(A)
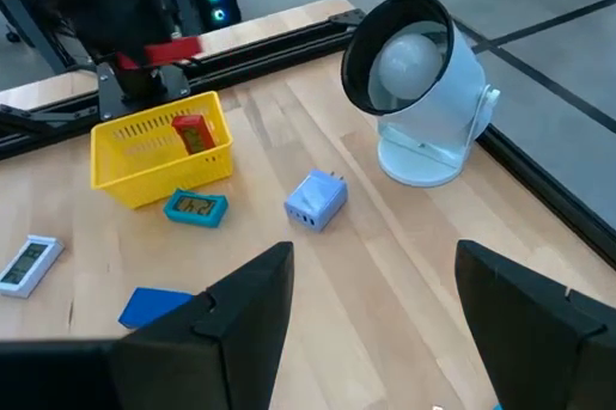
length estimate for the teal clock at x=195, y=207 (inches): 2.7
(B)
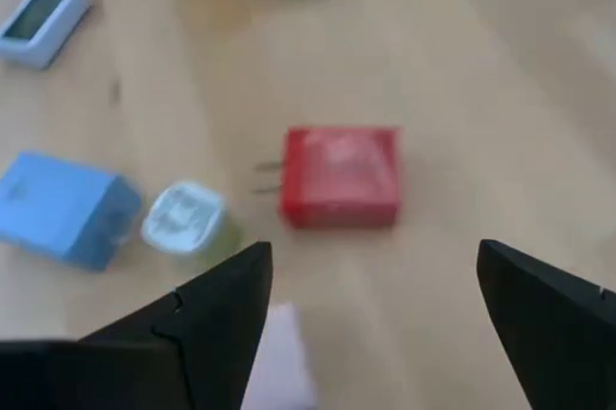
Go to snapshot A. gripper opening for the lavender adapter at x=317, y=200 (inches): 2.5
